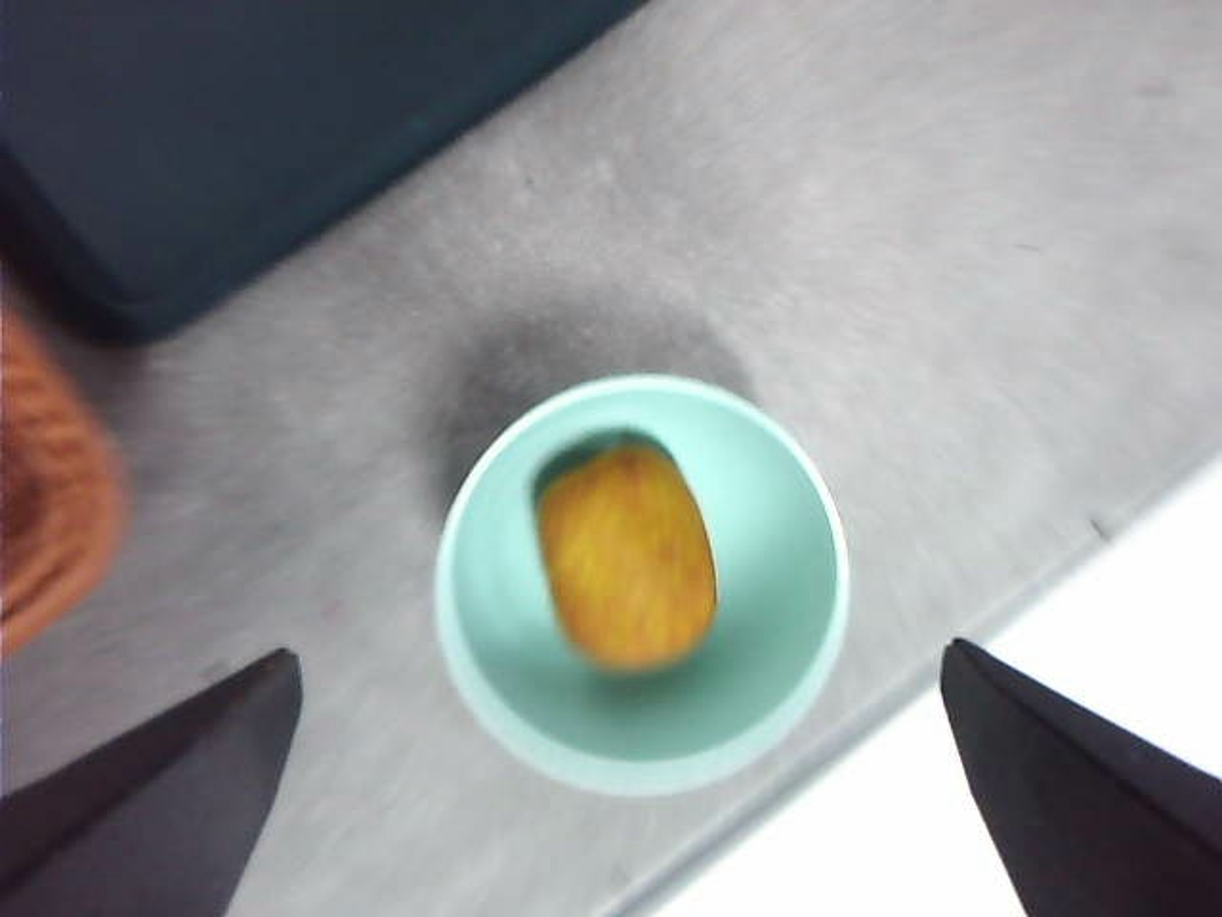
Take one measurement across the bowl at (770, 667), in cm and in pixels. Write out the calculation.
Real span ≈ 12.5 cm
Edges: (436, 584), (848, 584)
Span in the image = 848 - 436 = 412 px
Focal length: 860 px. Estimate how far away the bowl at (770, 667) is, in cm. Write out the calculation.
Depth = focal length · real span / span in the image = 860 · 12.5 / 412 = 26.1 cm
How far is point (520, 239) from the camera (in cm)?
30.6
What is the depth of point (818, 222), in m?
0.316
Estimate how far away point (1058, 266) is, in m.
0.324
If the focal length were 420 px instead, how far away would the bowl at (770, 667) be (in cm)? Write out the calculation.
Depth = focal length · real span / span in the image = 420 · 12.5 / 412 = 12.7 cm
